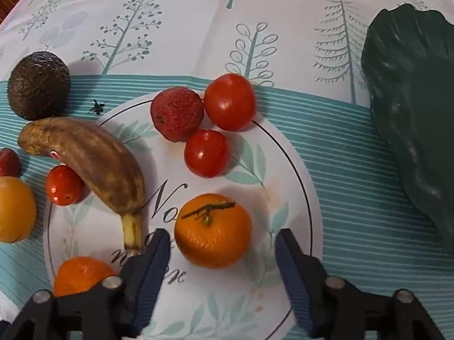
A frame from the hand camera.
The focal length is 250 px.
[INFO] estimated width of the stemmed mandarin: 39mm.
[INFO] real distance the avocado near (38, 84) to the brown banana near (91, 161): 89mm.
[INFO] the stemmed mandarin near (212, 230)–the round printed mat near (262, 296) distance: 55mm.
